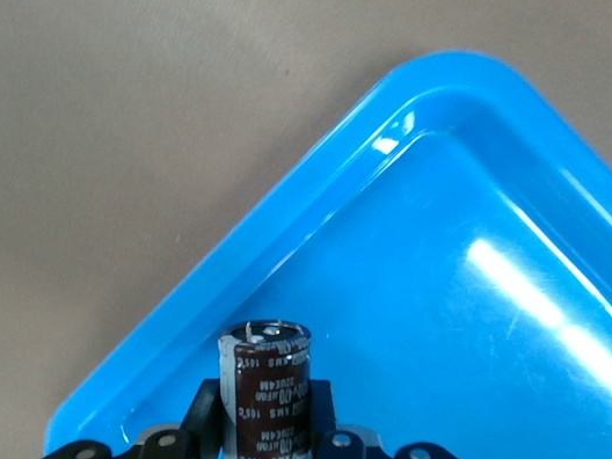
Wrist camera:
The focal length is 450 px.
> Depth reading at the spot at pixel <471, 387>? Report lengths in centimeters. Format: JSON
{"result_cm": 20.1}
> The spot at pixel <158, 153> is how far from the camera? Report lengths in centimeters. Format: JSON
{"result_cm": 20.7}
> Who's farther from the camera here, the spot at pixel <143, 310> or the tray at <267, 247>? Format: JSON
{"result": "spot at pixel <143, 310>"}
